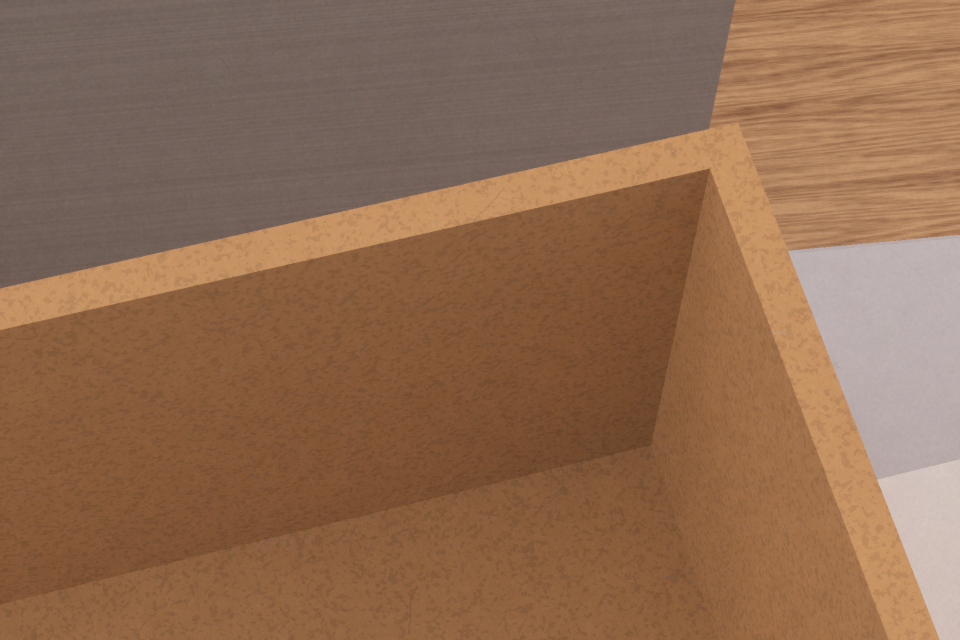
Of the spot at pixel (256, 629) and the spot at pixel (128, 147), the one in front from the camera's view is the spot at pixel (256, 629).
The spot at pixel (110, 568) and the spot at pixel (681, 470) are 4.9 inches apart.
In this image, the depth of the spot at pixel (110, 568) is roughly 19.8 inches.
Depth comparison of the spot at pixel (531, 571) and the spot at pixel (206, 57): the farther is the spot at pixel (206, 57).
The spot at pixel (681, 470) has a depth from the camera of 19.7 inches.
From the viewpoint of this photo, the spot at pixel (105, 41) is 40.0 inches away.
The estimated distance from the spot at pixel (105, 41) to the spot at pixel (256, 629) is 22.0 inches.
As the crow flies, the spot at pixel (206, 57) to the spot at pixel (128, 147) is 3.1 inches.
